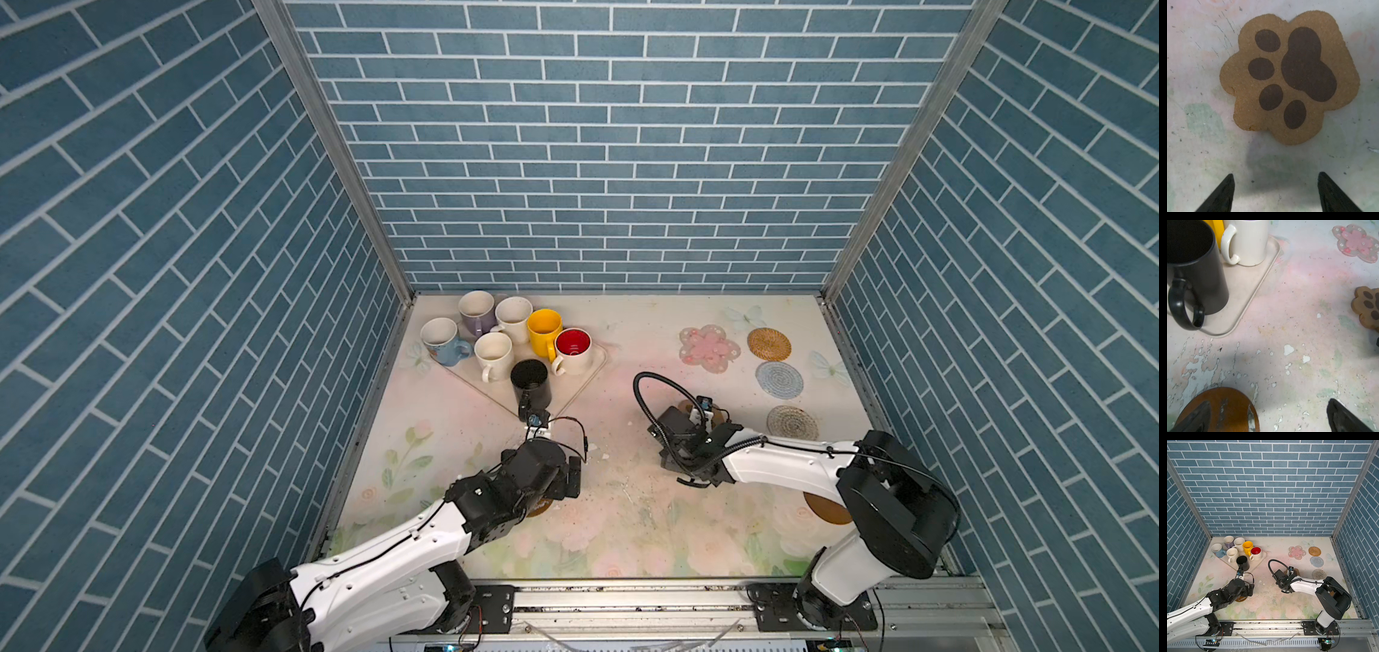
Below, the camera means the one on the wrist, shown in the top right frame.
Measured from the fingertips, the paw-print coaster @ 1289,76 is 8cm away.
